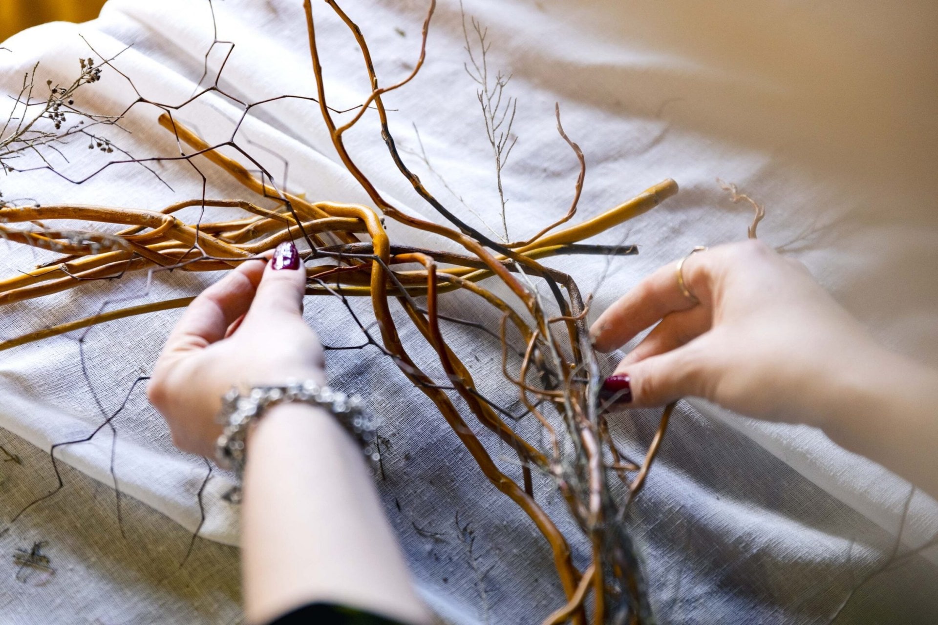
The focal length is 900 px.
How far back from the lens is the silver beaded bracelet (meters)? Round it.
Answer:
0.42 metres
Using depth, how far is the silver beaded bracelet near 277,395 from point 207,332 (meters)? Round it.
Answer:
0.10 metres
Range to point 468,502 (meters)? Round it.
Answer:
0.56 metres
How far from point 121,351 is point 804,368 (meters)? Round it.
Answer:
0.43 metres
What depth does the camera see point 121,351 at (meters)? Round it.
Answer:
0.60 metres
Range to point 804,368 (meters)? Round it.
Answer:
0.46 metres
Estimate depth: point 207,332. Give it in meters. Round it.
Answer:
0.50 metres
